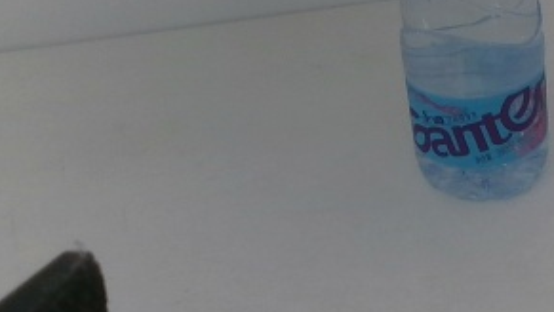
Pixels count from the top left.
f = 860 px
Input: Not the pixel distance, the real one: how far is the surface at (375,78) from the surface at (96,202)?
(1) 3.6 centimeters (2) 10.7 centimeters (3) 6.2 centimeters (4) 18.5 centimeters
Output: (4) 18.5 centimeters
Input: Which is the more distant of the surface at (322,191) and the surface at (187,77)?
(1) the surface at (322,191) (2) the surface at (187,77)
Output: (2) the surface at (187,77)
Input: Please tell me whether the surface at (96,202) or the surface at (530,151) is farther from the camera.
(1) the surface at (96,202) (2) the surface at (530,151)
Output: (1) the surface at (96,202)
